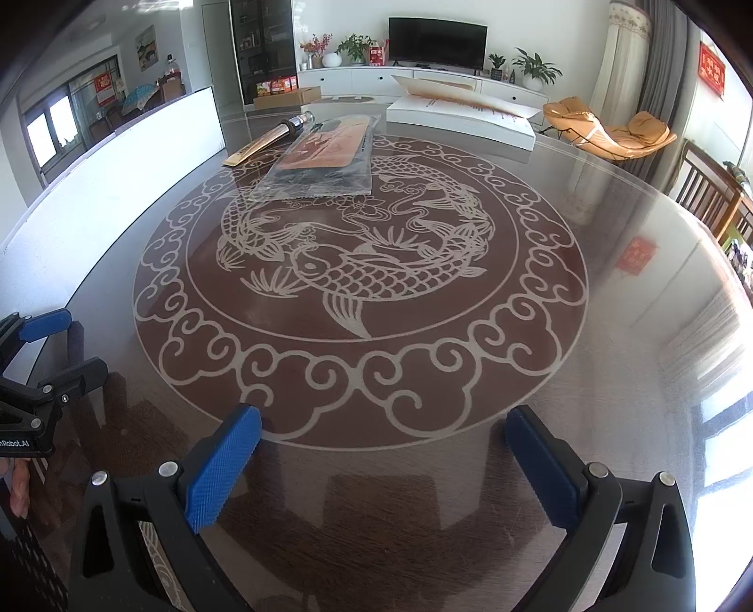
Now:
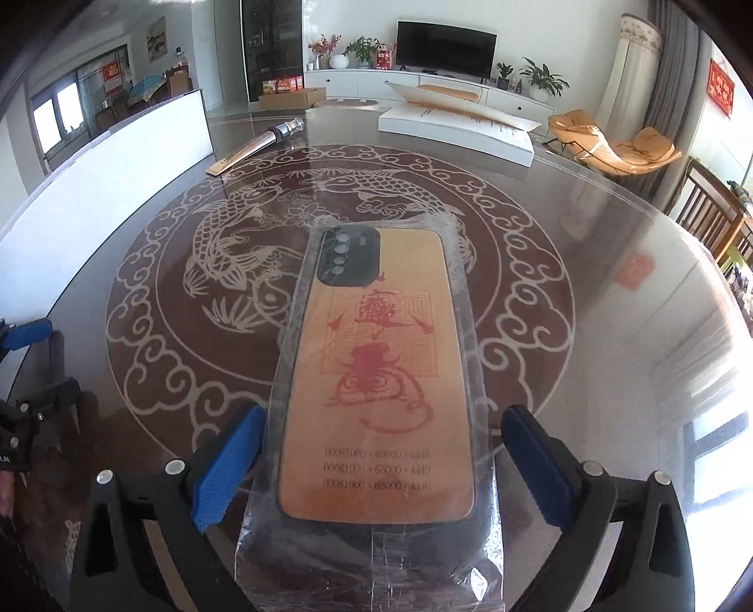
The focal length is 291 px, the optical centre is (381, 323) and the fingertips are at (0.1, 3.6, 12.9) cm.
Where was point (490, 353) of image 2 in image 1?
[517, 306]
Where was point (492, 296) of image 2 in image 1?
[513, 258]
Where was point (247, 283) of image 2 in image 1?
[284, 255]
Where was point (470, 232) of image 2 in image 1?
[487, 207]
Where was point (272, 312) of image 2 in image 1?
[313, 278]
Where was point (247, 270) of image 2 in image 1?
[283, 244]
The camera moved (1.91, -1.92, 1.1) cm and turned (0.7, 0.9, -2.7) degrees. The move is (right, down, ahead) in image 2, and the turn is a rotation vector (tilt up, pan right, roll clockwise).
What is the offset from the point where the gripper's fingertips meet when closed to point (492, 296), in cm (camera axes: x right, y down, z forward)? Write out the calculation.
Match in image 1: (513, 258)
Lens distortion: too large to triangulate
Depth by eye ≈ 16.1 cm
Right of the camera ≈ 6.5 cm
Down from the camera ≈ -1.6 cm
From the fingertips = (right, down, depth) − fingertips = (6.5, -1.6, 16.1) − (0.1, 3.6, 12.9) = (6.4, -5.2, 3.2) cm
Is that point where the fingertips would close? no
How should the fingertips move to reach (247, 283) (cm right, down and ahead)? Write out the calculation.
Match in image 1: (284, 255)
Lens distortion: too large to triangulate
Depth by eye ≈ 15.9 cm
Right of the camera ≈ -8.0 cm
Down from the camera ≈ -2.4 cm
From the fingertips = (right, down, depth) − fingertips = (-8.0, -2.4, 15.9) − (0.1, 3.6, 12.9) = (-8.1, -6.0, 3.0) cm
Is that point where the fingertips would close? no
